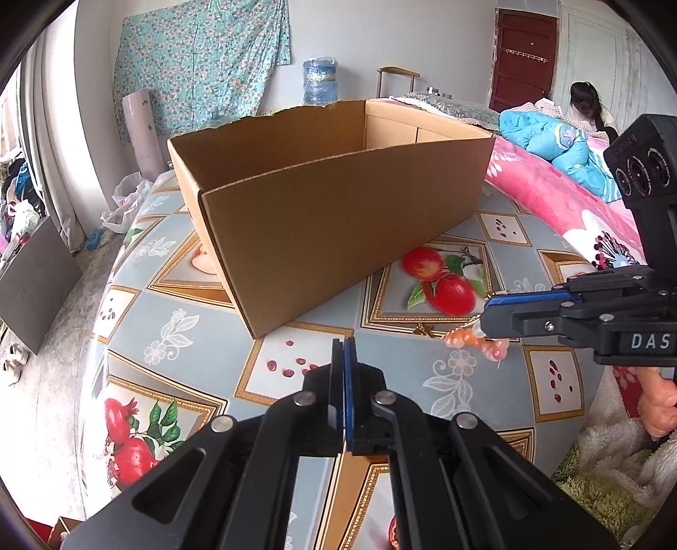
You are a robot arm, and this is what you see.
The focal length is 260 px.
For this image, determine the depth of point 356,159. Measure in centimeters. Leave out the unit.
12.9
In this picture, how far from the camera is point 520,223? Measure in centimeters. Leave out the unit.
28.4
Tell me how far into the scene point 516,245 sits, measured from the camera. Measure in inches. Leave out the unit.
10.2
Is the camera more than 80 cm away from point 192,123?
yes
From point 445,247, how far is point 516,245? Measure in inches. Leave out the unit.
4.1
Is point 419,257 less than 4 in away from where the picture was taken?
no
